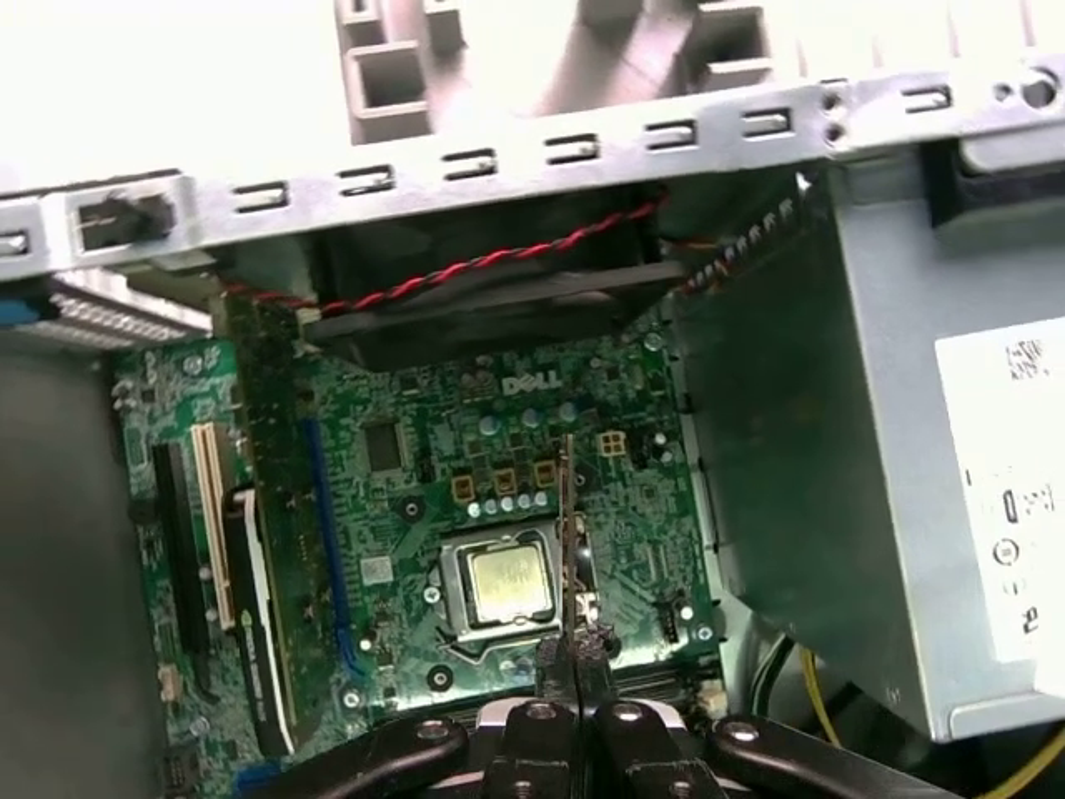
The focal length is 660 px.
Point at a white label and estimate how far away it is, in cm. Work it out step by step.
Position in the image: (999, 498)
Endpoints: (1000, 330), (1000, 661)
Size in the image = 661 - 330 = 331 px
Actual size ≈ 8.0 cm
Distance = focal length × actual size / size in the image = 660 × 8.0 / 331 = 16.0 cm
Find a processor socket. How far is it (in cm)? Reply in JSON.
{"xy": [510, 583], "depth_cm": 28.6}
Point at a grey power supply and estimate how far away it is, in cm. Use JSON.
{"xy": [866, 418], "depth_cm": 16.1}
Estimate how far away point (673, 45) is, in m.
0.313
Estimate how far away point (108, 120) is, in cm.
30.6
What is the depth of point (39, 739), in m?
0.217
